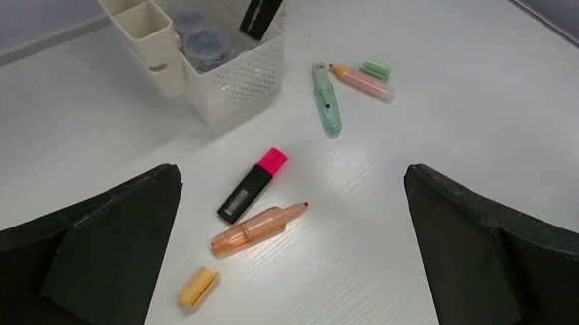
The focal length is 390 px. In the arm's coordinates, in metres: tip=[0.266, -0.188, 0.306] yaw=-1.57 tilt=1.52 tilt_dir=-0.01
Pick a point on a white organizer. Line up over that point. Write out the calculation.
White organizer: at (139, 1)
Where the gripper would land: (276, 318)
Error right in the image: about -0.171 m
Error up in the image: about 0.305 m
Image right, in the arm's axes = (cos(yaw), sin(yaw)) = (cos(-1.57), sin(-1.57)) = (0.001, -1.000)
Image up, in the arm's axes = (-sin(yaw), cos(yaw)) = (1.000, 0.001)
Move = error right * image right + error up * image up = -0.171 * (0.001, -1.000) + 0.305 * (1.000, 0.001) = (0.305, 0.171) m
Goal = tip + move = (0.266, -0.188) + (0.305, 0.171) = (0.571, -0.017) m
Length of the move = sqrt(0.305^2 + 0.171^2) = 0.350 m
Already lined up (within 0.02 m)? 0.350 >= 0.02, so no
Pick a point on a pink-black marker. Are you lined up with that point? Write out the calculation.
Pink-black marker: at (255, 182)
Where the gripper would land: (276, 318)
Error right in the image: about -0.029 m
Error up in the image: about 0.142 m
Image right, in the arm's axes = (cos(yaw), sin(yaw)) = (cos(-1.57), sin(-1.57)) = (0.001, -1.000)
Image up, in the arm's axes = (-sin(yaw), cos(yaw)) = (1.000, 0.001)
Move = error right * image right + error up * image up = -0.029 * (0.001, -1.000) + 0.142 * (1.000, 0.001) = (0.142, 0.029) m
Goal = tip + move = (0.266, -0.188) + (0.142, 0.029) = (0.408, -0.159) m
Length of the move = sqrt(0.142^2 + 0.029^2) = 0.145 m
Lined up (within 0.02 m)? 0.145 >= 0.02, so no
